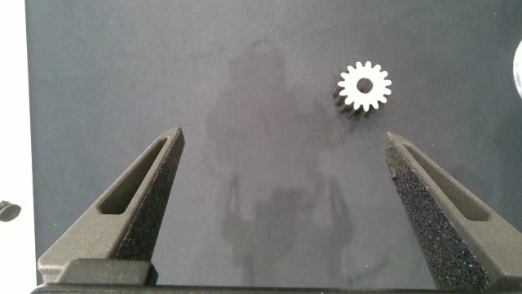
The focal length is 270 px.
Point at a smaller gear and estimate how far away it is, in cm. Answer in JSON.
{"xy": [363, 84], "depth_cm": 26.7}
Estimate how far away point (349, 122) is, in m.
0.28
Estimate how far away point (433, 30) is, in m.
0.29
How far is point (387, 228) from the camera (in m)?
0.27
